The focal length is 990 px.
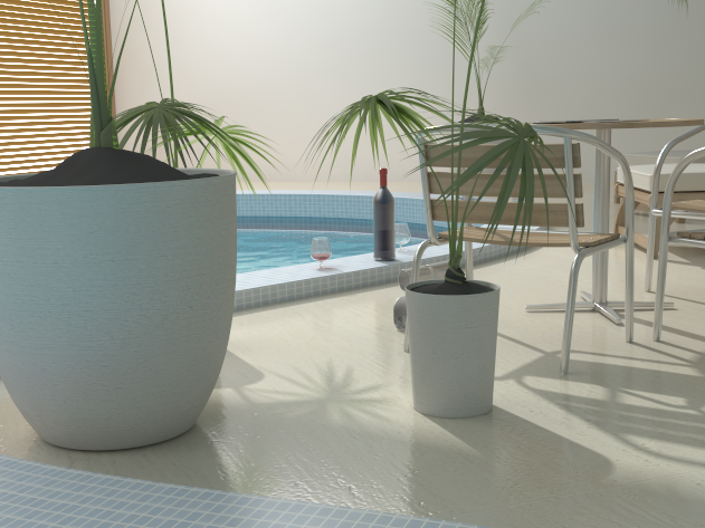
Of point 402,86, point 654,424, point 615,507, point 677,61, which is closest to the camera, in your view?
point 615,507

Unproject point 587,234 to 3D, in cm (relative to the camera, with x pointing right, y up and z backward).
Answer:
(77, 10, -331)

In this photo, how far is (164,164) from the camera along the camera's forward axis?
7.77ft

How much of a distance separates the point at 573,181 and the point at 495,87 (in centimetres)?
762

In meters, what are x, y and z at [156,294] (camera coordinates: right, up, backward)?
(-0.44, -0.07, -2.20)

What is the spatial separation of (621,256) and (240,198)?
4.44 m

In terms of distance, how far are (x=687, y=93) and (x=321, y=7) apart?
395 centimetres

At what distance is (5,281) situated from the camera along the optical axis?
2183 mm

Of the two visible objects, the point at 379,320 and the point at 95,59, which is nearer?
the point at 95,59

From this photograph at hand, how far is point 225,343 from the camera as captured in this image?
244 cm

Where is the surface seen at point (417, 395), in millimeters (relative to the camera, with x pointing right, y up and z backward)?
(169, -346, -2607)

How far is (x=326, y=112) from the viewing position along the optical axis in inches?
438

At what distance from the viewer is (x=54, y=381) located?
2213 mm

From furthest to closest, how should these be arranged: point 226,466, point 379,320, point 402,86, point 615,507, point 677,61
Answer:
point 402,86
point 677,61
point 379,320
point 226,466
point 615,507

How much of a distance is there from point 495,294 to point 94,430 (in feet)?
3.44

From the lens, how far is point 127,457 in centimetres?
230

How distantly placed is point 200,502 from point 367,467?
20.0 inches

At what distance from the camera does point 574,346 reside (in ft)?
10.8

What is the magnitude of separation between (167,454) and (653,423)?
1.20 meters

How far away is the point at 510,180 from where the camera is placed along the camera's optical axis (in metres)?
2.17

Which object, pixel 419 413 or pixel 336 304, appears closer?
pixel 419 413

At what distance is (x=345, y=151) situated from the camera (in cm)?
1110

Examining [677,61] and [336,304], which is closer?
[336,304]
